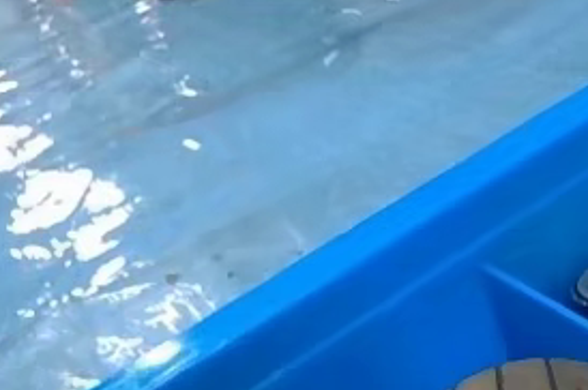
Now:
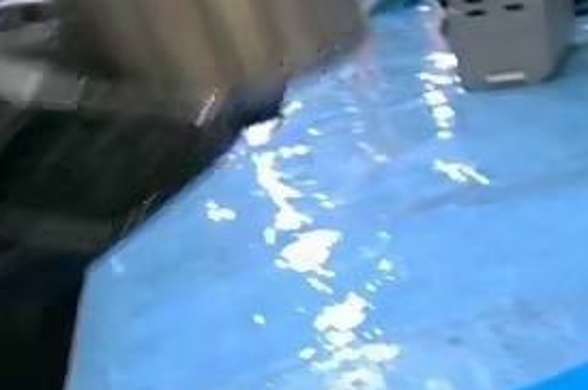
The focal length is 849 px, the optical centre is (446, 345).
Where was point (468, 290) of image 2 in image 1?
[196, 213]
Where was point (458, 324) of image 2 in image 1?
[189, 253]
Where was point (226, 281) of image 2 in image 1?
out of view
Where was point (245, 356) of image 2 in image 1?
out of view
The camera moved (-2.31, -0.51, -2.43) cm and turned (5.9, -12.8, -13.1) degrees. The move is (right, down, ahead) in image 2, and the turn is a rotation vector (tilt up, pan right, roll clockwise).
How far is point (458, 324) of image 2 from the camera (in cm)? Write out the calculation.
Match in image 1: (189, 253)
Lens distortion: small
Without the rotation = (189, 253) rotated by (-5.9, 12.8, 13.1) degrees = (402, 310)
Parallax in x = 402 − 458 = -56 px
Pixels from centre = 402 − 446 = -44 px
Depth = (focal length × move right − pixels from centre × move ahead) ÷ parallax = (849 × (-2.31) − (-44) × (-2.43)) ÷ (-56) = (-1961.19 − 106.92) ÷ (-56) = -2068.11 ÷ (-56) = 36.9 cm
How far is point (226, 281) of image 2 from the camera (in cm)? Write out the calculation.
Match in image 1: out of view, so can't triangulate
Depth by eye ≈ 45.1 cm
